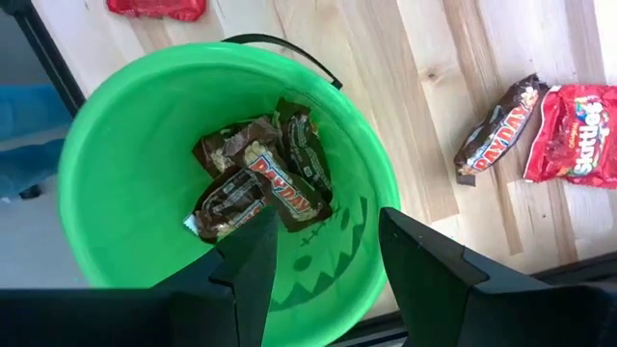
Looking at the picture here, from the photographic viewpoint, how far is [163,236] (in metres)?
0.211

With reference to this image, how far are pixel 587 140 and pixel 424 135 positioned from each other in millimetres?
123

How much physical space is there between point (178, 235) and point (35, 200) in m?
1.447

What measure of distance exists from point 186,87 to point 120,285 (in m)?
0.114

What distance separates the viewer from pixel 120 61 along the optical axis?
26.4cm

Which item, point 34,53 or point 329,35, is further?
point 34,53

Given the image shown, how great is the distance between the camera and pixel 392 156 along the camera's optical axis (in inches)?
10.60

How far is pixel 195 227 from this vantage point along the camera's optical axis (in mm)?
229

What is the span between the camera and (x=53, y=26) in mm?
260

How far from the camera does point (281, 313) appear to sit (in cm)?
19.3

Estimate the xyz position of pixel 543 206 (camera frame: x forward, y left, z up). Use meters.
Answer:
(0.271, -0.206, -0.031)

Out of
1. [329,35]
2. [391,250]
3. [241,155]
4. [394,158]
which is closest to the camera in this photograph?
[391,250]

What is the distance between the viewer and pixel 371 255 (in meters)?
0.161

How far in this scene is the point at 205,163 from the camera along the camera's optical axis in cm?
25.2

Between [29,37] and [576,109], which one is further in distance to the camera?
[29,37]

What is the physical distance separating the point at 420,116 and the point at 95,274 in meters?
0.247

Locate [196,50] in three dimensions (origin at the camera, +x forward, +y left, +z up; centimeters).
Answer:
(12.9, 4.6, 5.0)

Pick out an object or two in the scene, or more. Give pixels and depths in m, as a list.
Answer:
- green basket (124, 164): 0.178 m
- brown bar (497, 125): 0.231 m
